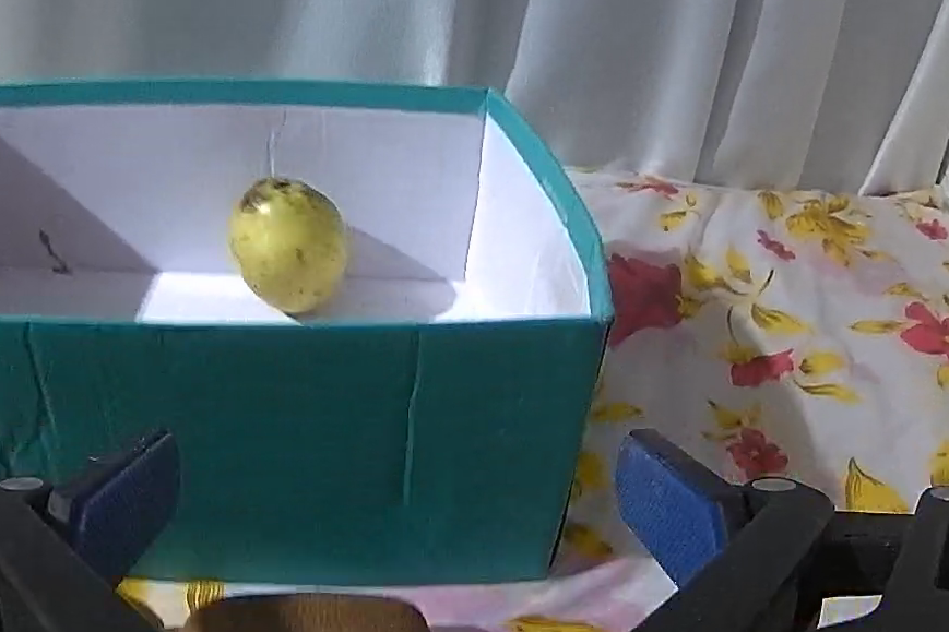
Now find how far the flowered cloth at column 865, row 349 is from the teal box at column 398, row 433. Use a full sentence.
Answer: The flowered cloth at column 865, row 349 lies at a distance from the teal box at column 398, row 433 of about 30.2 cm.
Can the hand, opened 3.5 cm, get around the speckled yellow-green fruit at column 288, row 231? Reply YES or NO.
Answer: NO
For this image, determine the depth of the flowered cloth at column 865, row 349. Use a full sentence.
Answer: In camera coordinates, the flowered cloth at column 865, row 349 has a depth of 38.4 cm.
